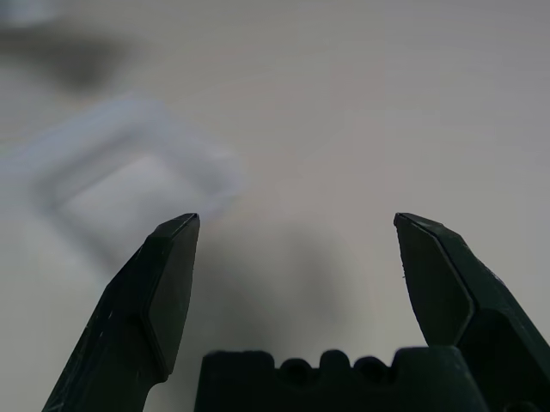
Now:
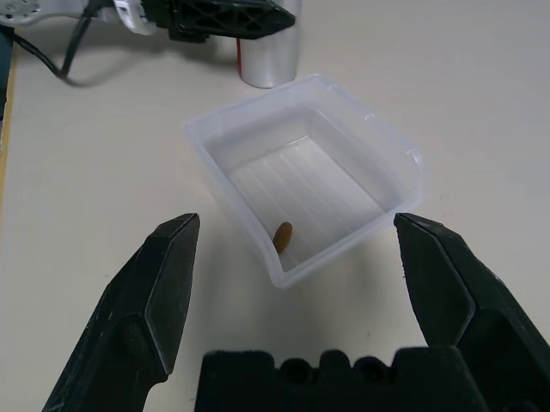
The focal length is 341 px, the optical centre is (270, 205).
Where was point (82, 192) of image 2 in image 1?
out of view
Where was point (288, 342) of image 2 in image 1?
hidden
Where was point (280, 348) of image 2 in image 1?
hidden
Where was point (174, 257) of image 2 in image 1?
on the gripper
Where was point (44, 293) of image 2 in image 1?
out of view
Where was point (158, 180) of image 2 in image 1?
out of view
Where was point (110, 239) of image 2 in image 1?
out of view
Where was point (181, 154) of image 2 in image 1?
[9, 196]
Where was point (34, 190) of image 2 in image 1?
out of view
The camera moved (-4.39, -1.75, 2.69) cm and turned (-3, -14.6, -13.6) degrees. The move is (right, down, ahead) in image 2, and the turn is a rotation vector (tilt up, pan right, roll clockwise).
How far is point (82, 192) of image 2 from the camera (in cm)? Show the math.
In image 1: out of view, so can't triangulate
Depth by eye ≈ 20.9 cm
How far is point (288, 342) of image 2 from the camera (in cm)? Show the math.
In image 1: hidden, so can't triangulate
Depth by eye ≈ 16.4 cm
